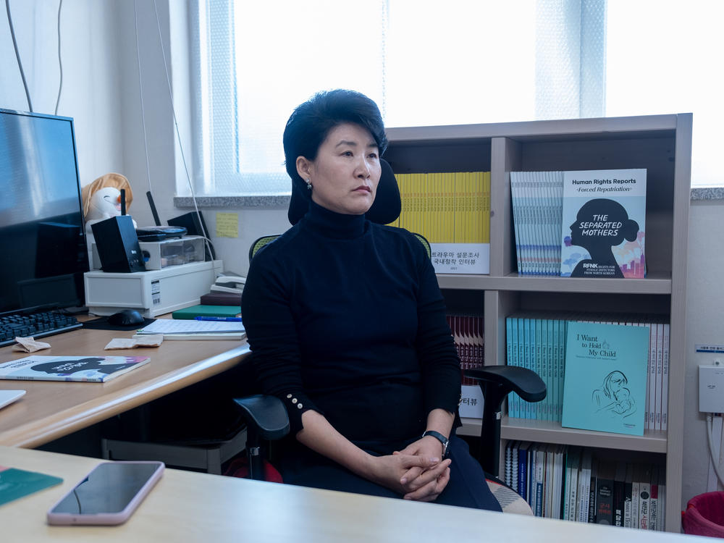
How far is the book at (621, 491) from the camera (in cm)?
177.6
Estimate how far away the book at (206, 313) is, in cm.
189.1
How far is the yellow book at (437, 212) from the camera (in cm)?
185.4
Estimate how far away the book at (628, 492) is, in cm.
177.0
